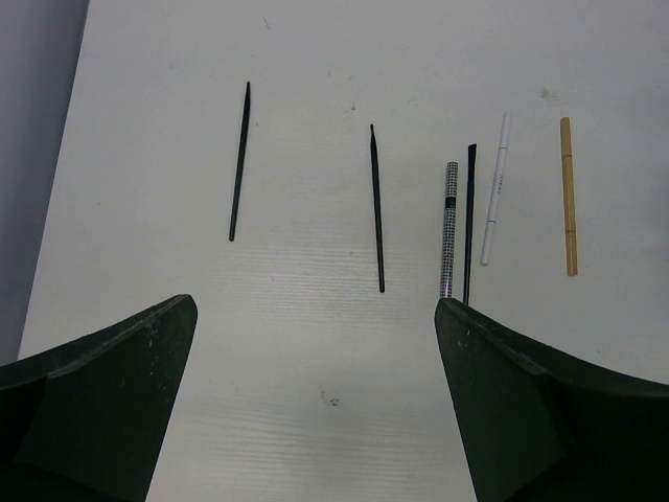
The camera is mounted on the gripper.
sideways move to the black pencil @ (247, 98) = 3 inches to the left
sideways move to the tan pencil @ (566, 126) = 9 inches to the right
sideways move to the white pencil @ (503, 151) = 7 inches to the right
sideways move to the patterned silver stick @ (452, 169) = 5 inches to the right
approach-axis distance from the fingertips to the tan pencil @ (566, 126) = 10 inches
